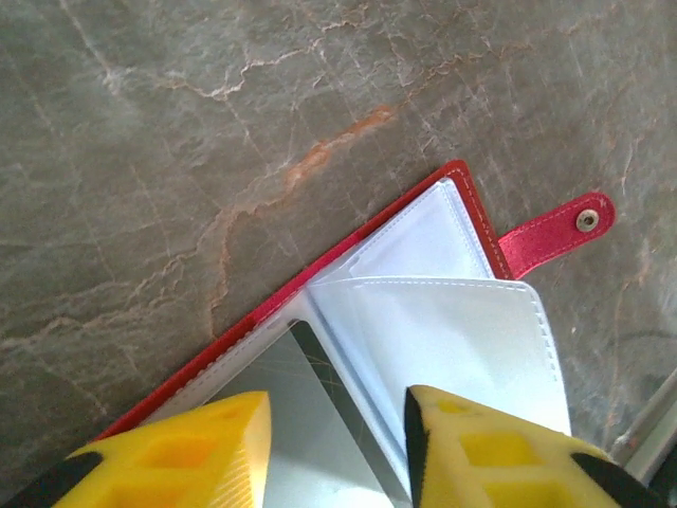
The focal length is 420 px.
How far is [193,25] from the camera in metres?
0.107

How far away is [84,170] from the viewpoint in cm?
9.1

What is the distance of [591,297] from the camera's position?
0.744 ft

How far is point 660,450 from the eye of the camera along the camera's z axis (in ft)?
0.824

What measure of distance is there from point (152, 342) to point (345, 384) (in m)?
0.053

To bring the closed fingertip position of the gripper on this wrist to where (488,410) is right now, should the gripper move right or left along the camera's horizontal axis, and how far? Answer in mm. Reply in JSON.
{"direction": "right", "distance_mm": 28}

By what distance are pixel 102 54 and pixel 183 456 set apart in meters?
0.089

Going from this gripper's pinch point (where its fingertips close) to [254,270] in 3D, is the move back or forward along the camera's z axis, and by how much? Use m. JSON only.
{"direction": "forward", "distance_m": 0.020}

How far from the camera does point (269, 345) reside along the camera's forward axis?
0.361ft

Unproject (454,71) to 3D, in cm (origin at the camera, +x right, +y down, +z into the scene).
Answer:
(5.0, -7.5, 16.9)

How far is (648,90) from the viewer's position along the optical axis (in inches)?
11.78

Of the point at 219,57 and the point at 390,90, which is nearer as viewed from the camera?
the point at 219,57

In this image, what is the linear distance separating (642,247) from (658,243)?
0.030 metres

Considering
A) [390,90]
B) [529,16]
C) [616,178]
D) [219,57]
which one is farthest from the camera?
[616,178]

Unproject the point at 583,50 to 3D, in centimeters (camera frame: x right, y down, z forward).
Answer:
(14.6, -12.0, 24.1)

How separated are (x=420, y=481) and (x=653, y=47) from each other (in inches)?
14.89

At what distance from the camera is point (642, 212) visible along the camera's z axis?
0.911 ft

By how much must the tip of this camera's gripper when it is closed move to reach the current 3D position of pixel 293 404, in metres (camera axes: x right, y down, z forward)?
(-0.012, 0.005, 0.016)

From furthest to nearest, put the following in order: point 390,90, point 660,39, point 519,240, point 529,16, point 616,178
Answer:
point 660,39 > point 616,178 > point 529,16 > point 519,240 > point 390,90

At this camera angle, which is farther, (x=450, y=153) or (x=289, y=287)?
(x=450, y=153)

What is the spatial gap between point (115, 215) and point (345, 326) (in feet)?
0.217

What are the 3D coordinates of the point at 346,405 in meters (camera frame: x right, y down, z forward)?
(0.004, 0.043, 0.119)

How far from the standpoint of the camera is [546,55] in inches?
8.44

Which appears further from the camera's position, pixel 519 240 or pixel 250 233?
pixel 519 240

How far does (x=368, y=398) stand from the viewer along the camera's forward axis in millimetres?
125

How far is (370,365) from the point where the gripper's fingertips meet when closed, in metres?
0.032
